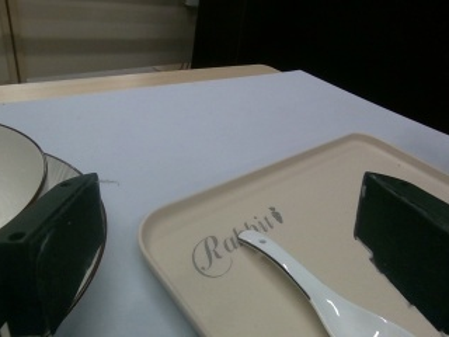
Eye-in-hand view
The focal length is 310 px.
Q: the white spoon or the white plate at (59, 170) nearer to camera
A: The white spoon
